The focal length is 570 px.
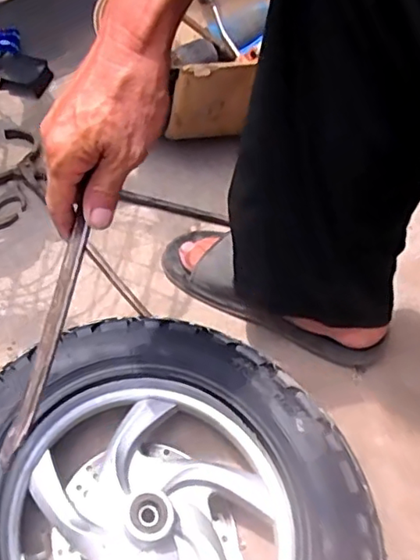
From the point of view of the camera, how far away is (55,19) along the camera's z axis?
3.739 ft

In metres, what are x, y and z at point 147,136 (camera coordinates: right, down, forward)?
(-0.043, -0.094, 0.364)

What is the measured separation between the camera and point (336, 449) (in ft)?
1.762

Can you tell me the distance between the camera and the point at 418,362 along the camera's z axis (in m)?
0.729

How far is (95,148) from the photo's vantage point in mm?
357

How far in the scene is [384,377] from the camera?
0.713 m

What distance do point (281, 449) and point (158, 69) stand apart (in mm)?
342

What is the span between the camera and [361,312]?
0.631 metres

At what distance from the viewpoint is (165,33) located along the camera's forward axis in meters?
0.342

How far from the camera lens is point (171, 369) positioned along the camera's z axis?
22.15 inches

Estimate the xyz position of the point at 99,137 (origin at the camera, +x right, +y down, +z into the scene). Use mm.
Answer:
(-72, -92, 352)

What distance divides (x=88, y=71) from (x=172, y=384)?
32.3 centimetres

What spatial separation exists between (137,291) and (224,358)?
0.640ft

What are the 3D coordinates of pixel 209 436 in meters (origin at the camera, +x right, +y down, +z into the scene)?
(-0.007, 0.164, 0.620)

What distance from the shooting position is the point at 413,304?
0.782 meters
